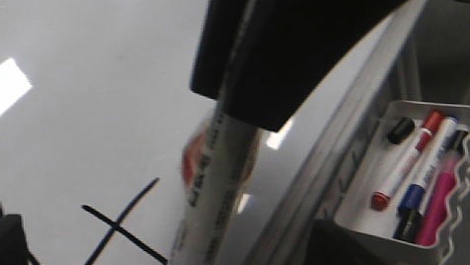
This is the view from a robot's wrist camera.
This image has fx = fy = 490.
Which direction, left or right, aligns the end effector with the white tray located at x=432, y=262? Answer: Right
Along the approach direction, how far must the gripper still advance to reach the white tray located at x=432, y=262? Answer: 23.5 cm
